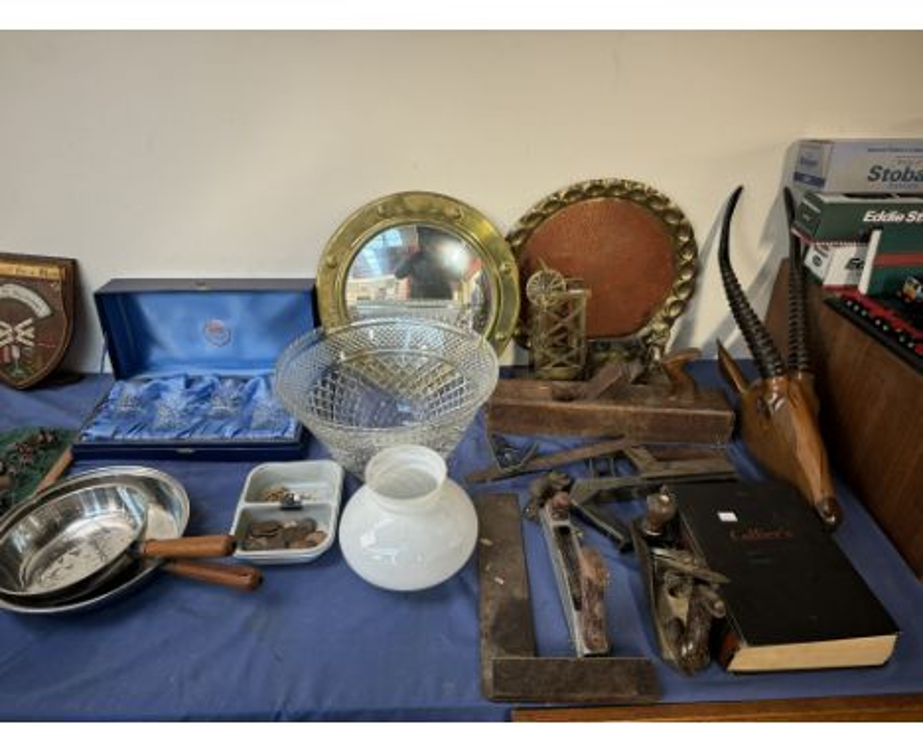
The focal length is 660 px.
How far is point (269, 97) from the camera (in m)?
1.090
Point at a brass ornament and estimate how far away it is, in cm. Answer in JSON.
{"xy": [432, 220], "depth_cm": 118.3}
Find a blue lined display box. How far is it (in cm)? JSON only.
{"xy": [198, 370], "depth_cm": 129.0}
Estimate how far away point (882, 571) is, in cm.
93.6
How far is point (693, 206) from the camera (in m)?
1.210
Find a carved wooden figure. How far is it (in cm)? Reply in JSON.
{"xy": [778, 385], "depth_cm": 105.1}
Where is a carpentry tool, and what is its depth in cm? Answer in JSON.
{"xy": [519, 630], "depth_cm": 84.9}
